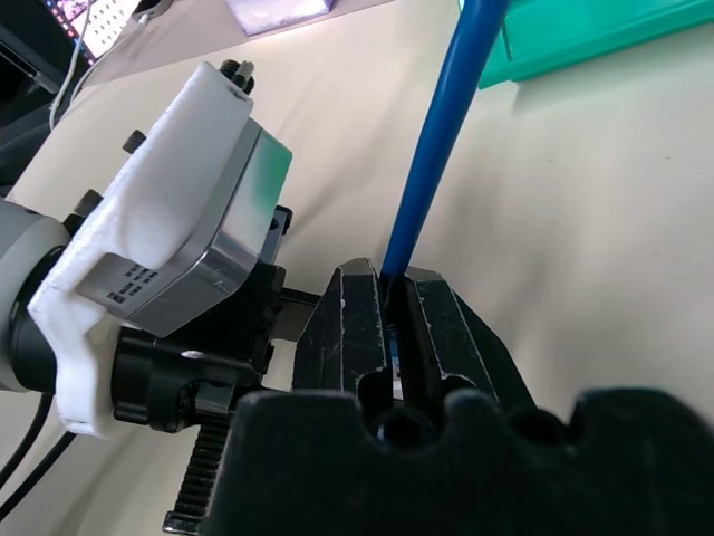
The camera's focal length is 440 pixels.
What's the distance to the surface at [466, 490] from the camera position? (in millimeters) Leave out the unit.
48
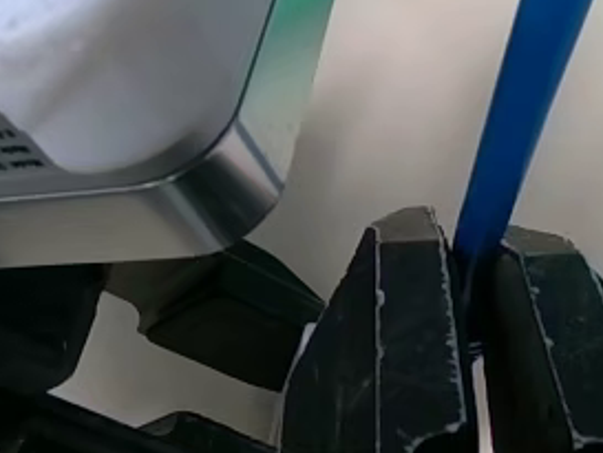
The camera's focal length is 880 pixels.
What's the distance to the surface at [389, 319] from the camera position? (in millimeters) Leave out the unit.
81
